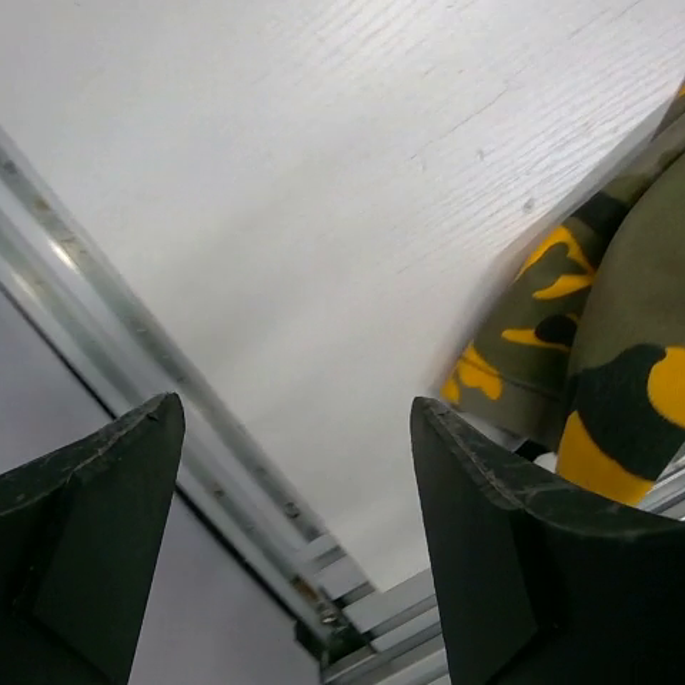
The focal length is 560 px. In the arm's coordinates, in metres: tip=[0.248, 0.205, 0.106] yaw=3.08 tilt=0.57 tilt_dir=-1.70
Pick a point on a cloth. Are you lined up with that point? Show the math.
Cloth: at (621, 328)
Where the gripper would land: (295, 316)
Gap right in the picture: about 0.112 m
Gap up in the picture: about 0.009 m (measured parallel to the ground, though from here the point appears below the landing spot)
Picture right, in the arm's axes = (cos(yaw), sin(yaw)) = (cos(3.08), sin(3.08)) = (-0.998, 0.062)
Picture up, in the arm's axes = (-sin(yaw), cos(yaw)) = (-0.062, -0.998)
Move = gap right * picture right + gap up * picture up = 0.112 * (-0.998, 0.062) + 0.009 * (-0.062, -0.998) = (-0.112, -0.002) m
Goal = tip + move = (0.248, 0.205) + (-0.112, -0.002) = (0.136, 0.203) m
Length of the move = sqrt((-0.112)^2 + (-0.002)^2) = 0.112 m
Lined up (within 0.02 m)? 0.112 >= 0.02, so no
